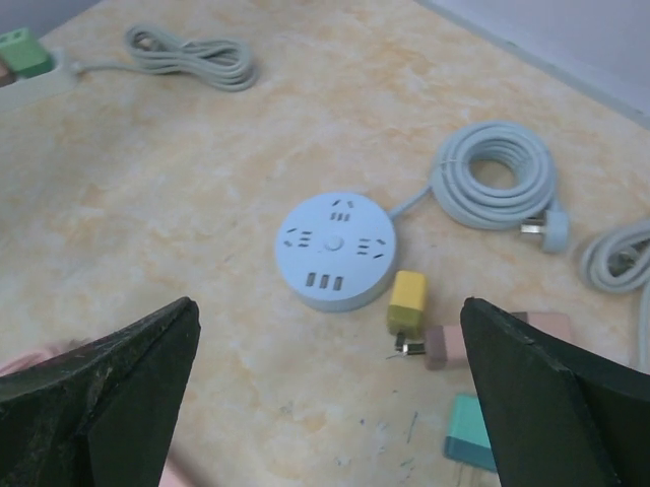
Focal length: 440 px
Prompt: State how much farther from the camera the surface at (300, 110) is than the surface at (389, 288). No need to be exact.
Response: 116 mm.

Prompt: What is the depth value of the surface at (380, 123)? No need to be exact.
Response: 479 mm.

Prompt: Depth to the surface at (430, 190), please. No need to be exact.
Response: 419 mm.

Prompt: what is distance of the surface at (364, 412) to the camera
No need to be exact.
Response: 347 mm.

